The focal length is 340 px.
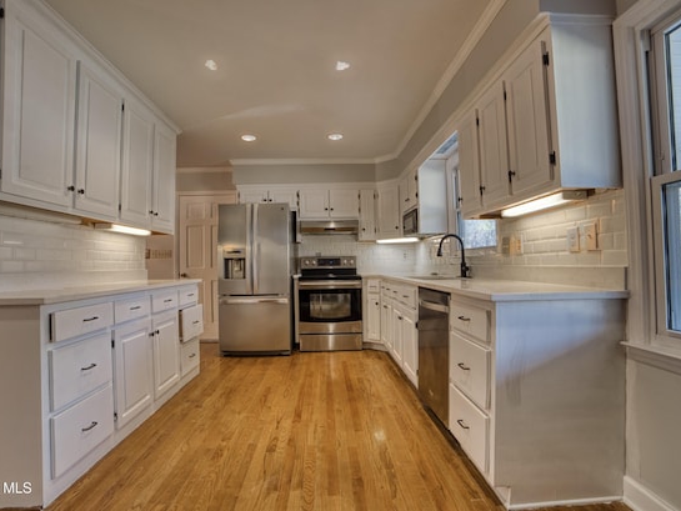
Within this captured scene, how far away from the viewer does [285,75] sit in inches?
95.9

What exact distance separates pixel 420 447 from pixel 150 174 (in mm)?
2855

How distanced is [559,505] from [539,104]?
1.76 m

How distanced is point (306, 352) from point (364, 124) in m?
2.60

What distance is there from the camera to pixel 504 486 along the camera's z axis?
1.45 meters

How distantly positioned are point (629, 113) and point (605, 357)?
3.43 ft

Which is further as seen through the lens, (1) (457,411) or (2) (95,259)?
(2) (95,259)

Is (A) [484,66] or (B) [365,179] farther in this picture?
(B) [365,179]

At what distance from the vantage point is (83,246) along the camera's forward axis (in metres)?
2.32

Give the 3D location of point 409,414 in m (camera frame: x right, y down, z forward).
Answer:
(0.46, 1.09, 2.33)

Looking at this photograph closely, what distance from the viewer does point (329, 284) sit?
157 inches

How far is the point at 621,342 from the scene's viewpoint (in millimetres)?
1485

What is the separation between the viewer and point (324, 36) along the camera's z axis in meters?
2.04

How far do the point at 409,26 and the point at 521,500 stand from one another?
245 centimetres

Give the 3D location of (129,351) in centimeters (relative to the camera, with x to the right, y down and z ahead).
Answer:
(-131, 59, 200)

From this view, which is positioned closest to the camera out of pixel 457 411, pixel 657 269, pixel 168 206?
pixel 657 269

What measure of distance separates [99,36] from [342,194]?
2.93 metres

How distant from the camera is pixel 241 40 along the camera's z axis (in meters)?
2.04

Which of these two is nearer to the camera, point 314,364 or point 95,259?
point 95,259

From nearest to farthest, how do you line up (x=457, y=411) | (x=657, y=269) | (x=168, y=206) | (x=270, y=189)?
(x=657, y=269) < (x=457, y=411) < (x=168, y=206) < (x=270, y=189)

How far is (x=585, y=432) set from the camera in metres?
1.48

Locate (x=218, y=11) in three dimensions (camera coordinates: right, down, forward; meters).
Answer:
(-0.68, -1.34, 1.81)

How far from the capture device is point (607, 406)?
58.8 inches
